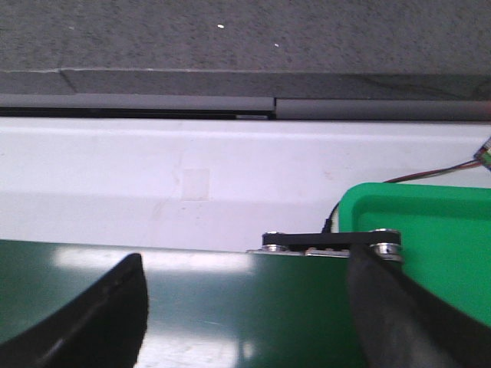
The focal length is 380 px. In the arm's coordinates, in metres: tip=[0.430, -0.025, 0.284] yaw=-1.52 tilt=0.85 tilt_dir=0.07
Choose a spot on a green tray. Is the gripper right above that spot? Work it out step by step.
Green tray: pixel (443, 221)
Spot straight below the gripper: (259, 338)
Offset right in the image: about 0.190 m
Offset up in the image: about 0.110 m
Image right, in the arm's axes = (cos(yaw), sin(yaw)) = (cos(-1.52), sin(-1.52)) = (0.051, -0.999)
Image up, in the arm's axes = (-sin(yaw), cos(yaw)) = (0.999, 0.051)
Move = offset right * image right + offset up * image up = 0.190 * (0.051, -0.999) + 0.110 * (0.999, 0.051) = (0.120, -0.184) m
Goal = tip + move = (0.430, -0.025) + (0.120, -0.184) = (0.550, -0.209) m
Distance to move = sqrt(0.120^2 + (-0.184)^2) = 0.220 m
Lined up (within 0.02 m)? 0.220 >= 0.02, so no
